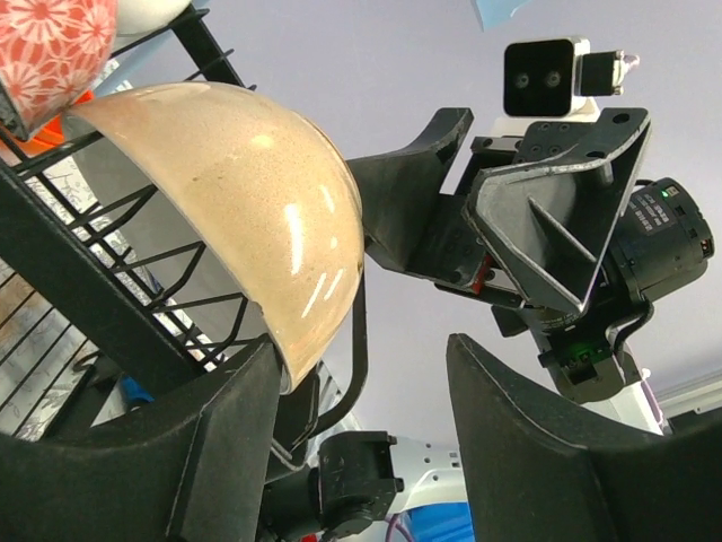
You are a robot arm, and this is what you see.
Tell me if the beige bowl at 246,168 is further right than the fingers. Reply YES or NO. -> NO
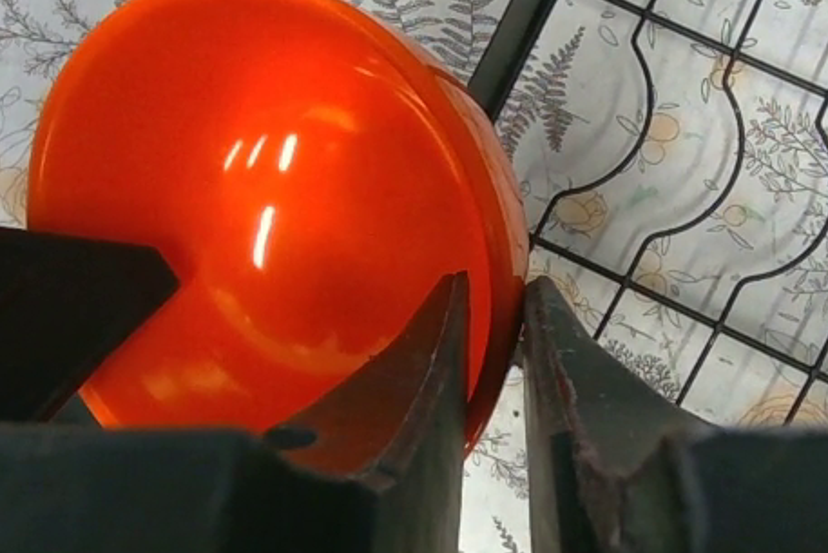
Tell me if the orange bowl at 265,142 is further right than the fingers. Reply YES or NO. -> NO
